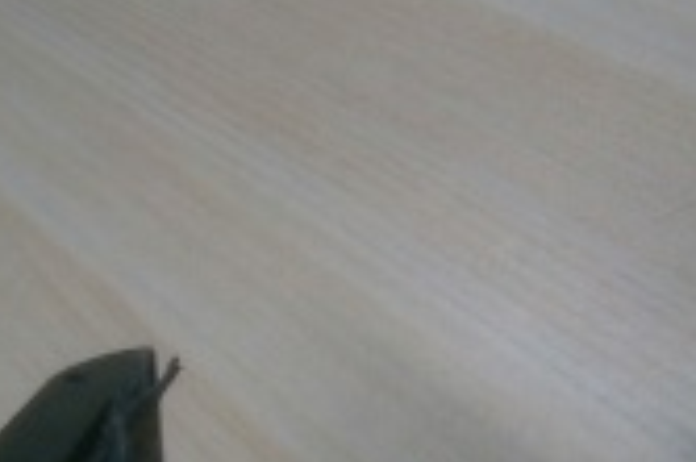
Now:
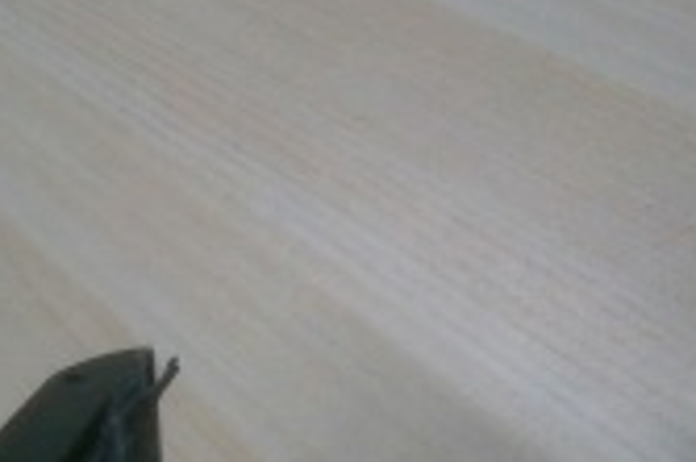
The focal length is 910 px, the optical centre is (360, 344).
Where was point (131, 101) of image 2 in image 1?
[133, 83]
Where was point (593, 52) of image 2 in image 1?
[594, 31]
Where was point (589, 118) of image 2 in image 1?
[590, 96]
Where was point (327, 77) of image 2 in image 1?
[328, 57]
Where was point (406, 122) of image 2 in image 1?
[408, 102]
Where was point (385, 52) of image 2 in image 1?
[386, 32]
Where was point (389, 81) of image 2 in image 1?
[391, 61]
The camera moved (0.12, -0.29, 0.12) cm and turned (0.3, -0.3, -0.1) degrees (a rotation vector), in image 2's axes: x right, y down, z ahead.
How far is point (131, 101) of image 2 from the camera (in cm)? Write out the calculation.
Same point in image 1: (133, 83)
Lens distortion: small
Corrected for the turn = (133, 83) rotated by (-0.3, 0.3, 0.1) degrees = (139, 88)
Disparity in y = 88 − 101 = -13 px
Pixels from centre = 88 − 344 = -256 px
Depth = (focal length × move down − pixels from centre × move ahead) / disparity = (910 × (-0.29) − (-256) × 0.12) / (-13) = (-263.9 − (-30.72)) / (-13) = -233.18 / (-13) = 17.9 cm
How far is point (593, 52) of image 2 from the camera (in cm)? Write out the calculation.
Same point in image 1: (594, 31)
Lens distortion: small
Corrected for the turn = (594, 31) rotated by (-0.3, 0.3, 0.1) degrees = (599, 36)
Disparity in y = 36 − 52 = -16 px
Pixels from centre = 36 − 344 = -308 px
Depth = (focal length × move down − pixels from centre × move ahead) / disparity = (910 × (-0.29) − (-308) × 0.12) / (-16) = (-263.9 − (-36.96)) / (-16) = -226.94 / (-16) = 14.2 cm
